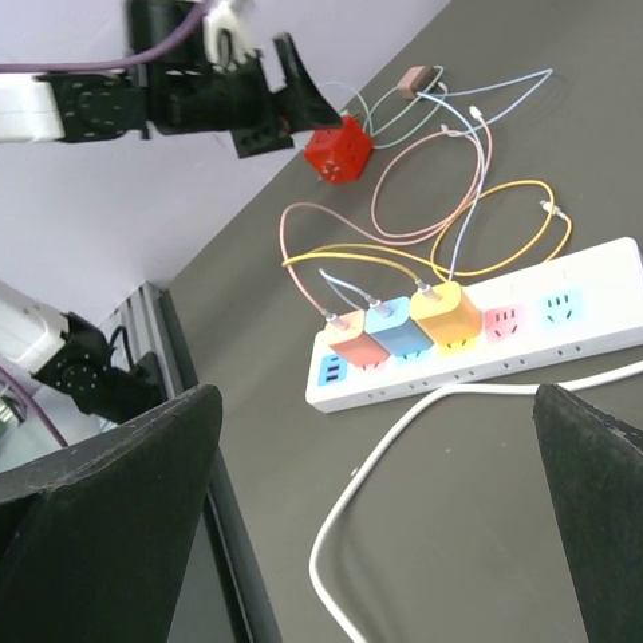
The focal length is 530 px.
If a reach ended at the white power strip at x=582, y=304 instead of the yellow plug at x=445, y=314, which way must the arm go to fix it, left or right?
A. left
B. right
A
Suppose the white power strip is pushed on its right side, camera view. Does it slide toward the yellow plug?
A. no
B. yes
B
